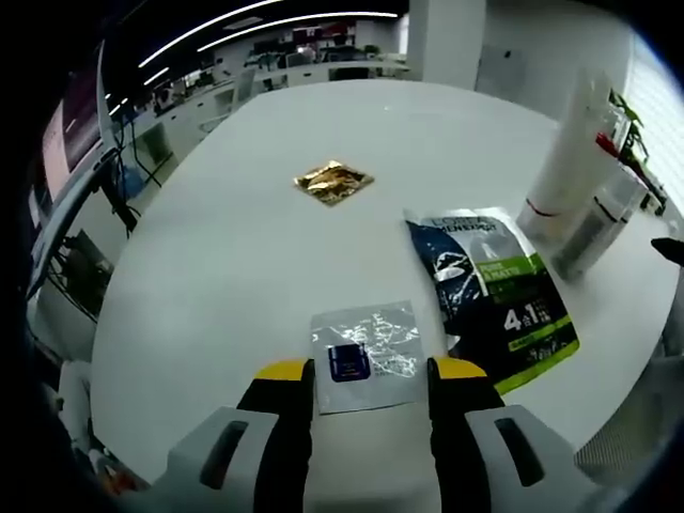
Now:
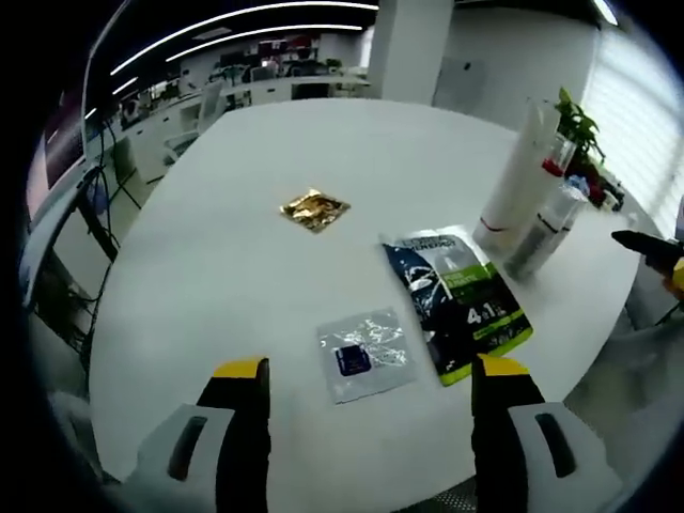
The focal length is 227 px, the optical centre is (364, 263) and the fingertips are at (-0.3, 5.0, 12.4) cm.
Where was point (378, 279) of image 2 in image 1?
[399, 263]
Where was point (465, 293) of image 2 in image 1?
[504, 289]
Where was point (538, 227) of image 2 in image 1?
[594, 213]
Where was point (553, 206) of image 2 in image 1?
[611, 190]
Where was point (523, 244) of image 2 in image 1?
[575, 234]
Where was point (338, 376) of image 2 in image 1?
[327, 381]
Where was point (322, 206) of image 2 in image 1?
[341, 178]
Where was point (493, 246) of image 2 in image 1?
[540, 235]
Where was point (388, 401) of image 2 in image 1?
[388, 418]
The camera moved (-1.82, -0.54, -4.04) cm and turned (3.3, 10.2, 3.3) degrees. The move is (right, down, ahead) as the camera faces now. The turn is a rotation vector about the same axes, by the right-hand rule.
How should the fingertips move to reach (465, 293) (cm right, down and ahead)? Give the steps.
In image 1: (504, 289)
Lens distortion: too large to triangulate
Estimated depth: about 20.0 cm
Right of the camera: about 9.7 cm
Down from the camera: about 2.9 cm
From the fingertips = (right, down, depth) - fingertips = (9.7, 2.9, 20.0) - (-0.3, 5.0, 12.4) = (10.0, -2.1, 7.6) cm
Between the fingers? no
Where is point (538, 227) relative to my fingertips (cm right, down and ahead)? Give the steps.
In image 1: (594, 213)
Lens distortion: too large to triangulate
Estimated depth: about 17.3 cm
Right of the camera: about 17.2 cm
Down from the camera: about -3.6 cm
From the fingertips = (right, down, depth) - fingertips = (17.2, -3.6, 17.3) - (-0.3, 5.0, 12.4) = (17.5, -8.6, 4.9) cm
Between the fingers? no
